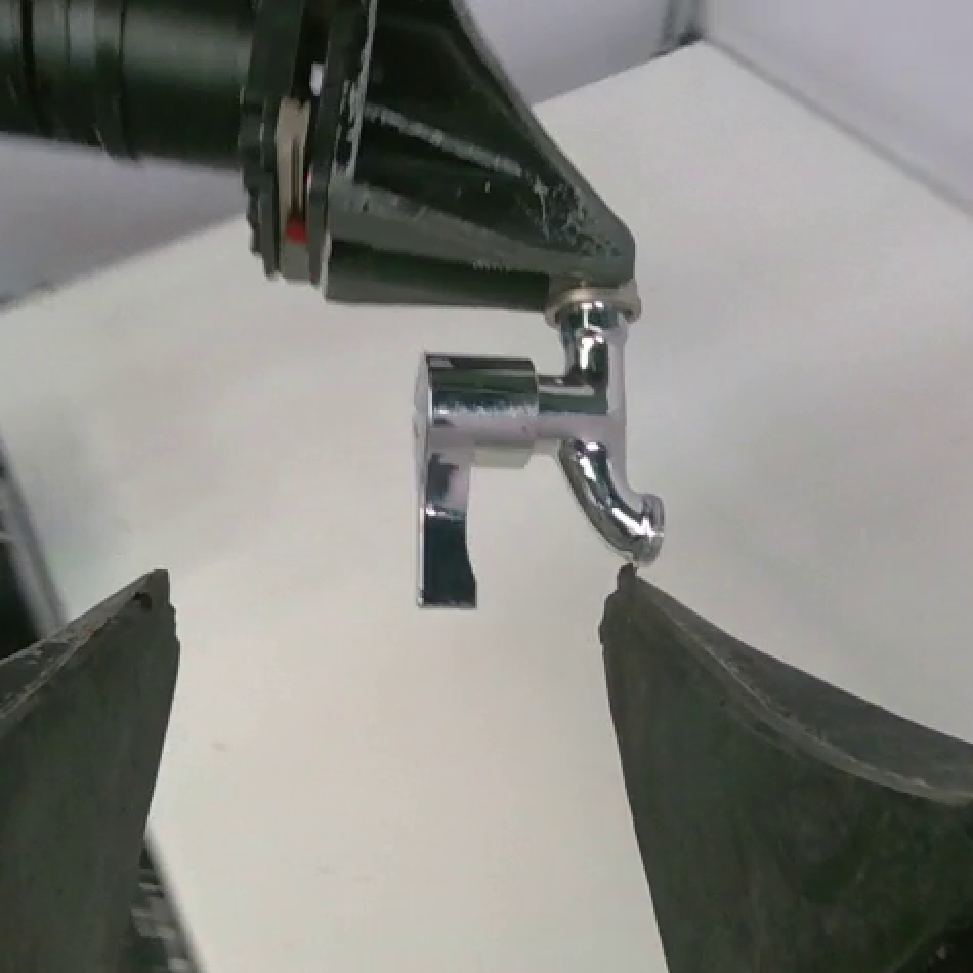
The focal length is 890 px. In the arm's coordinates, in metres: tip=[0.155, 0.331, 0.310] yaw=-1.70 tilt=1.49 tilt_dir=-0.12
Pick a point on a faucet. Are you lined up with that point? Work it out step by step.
Faucet: pixel (525, 435)
Spot straight below the gripper: (421, 906)
Gap right in the picture ~ 0.032 m
Gap up in the picture ~ 0.072 m
Picture right, in the arm's axes = (cos(yaw), sin(yaw)) = (cos(-1.70), sin(-1.70)) = (-0.129, -0.992)
Picture up, in the arm's axes = (-sin(yaw), cos(yaw)) = (0.992, -0.129)
Move = gap right * picture right + gap up * picture up = 0.032 * (-0.129, -0.992) + 0.072 * (0.992, -0.129) = (0.067, -0.041) m
Goal = tip + move = (0.155, 0.331) + (0.067, -0.041) = (0.222, 0.290) m
Length of the move = sqrt(0.067**2 + (-0.041)**2) = 0.079 m
Lined up (within 0.02 m)? 0.079 >= 0.02, so no
